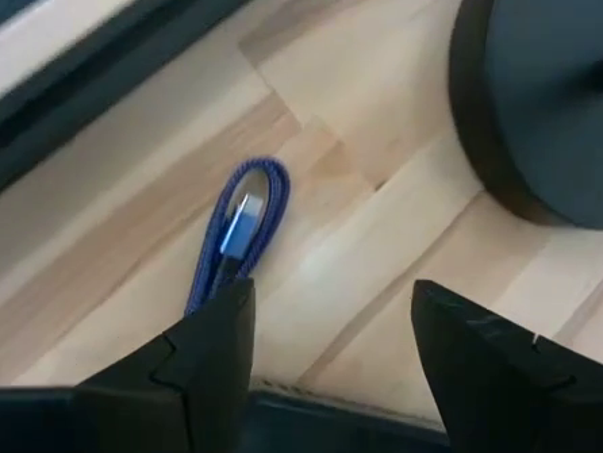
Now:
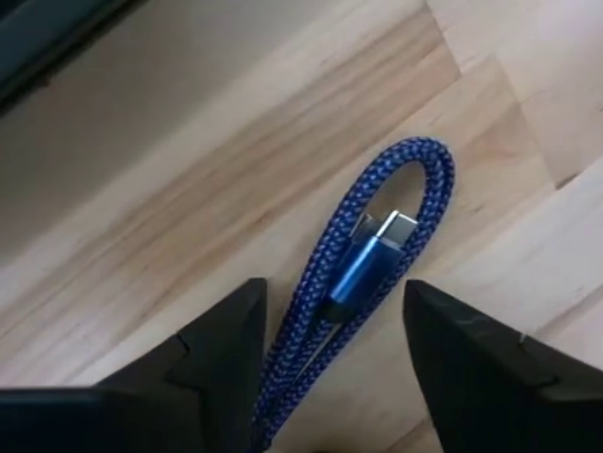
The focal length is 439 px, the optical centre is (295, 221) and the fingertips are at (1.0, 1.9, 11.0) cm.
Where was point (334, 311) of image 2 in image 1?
[224, 260]
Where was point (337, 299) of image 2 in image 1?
[224, 253]
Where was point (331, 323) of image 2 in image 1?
[226, 271]
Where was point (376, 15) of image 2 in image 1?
[246, 97]
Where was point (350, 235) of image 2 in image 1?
[226, 215]
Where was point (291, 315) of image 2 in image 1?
[198, 270]
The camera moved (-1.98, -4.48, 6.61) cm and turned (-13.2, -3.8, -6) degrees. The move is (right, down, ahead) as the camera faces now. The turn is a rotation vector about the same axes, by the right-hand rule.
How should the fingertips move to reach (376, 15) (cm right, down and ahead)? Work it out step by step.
Match in image 1: (246, 97)
Lens distortion: small
Without the rotation = (246, 97) rotated by (13.2, 3.8, 6) degrees = (292, -25)
Shift in x = 292 - 376 = -84 px
Pixels from centre = 292 - 295 = -3 px
Depth = (focal length × move right - pixels from centre × move ahead) / shift = (439 × (-1.98) - (-3) × 6.61) / (-84) = (-869.22 - (-19.83)) / (-84) = -849.39 / (-84) = 10.1 cm
Right of the camera = (x - centre x) × depth / focal length = (376 - 295) × 10.1 / 439 = 1.9 cm
Down from the camera = (y - centre y) × depth / focal length = (15 - 221) × 10.1 / 439 = -4.7 cm
Offset = (right, down, depth) - fingertips = (1.9, -4.7, 10.1) - (1.0, 1.9, 11.0) = (0.9, -6.6, -0.9) cm
Between the fingers? no
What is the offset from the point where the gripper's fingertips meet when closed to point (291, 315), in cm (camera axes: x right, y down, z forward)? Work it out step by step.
Match in image 1: (198, 270)
Lens distortion: small
Without the rotation = (198, 270) rotated by (13.2, 3.8, 6) degrees = (229, 160)
Shift in y = 160 - 315 = -155 px
Pixels from centre = 160 - 221 = -61 px
Depth = (focal length × move down - pixels from centre × move ahead) / shift = (439 × (-4.48) - (-61) × 6.61) / (-155) = (-1966.72 - (-403.21)) / (-155) = -1563.51 / (-155) = 10.1 cm
Right of the camera = (x - centre x) × depth / focal length = (291 - 295) × 10.1 / 439 = -0.1 cm
Down from the camera = (y - centre y) × depth / focal length = (315 - 221) × 10.1 / 439 = 2.2 cm
Offset = (right, down, depth) - fingertips = (-0.1, 2.2, 10.1) - (1.0, 1.9, 11.0) = (-1.1, 0.3, -0.9) cm
Between the fingers? yes
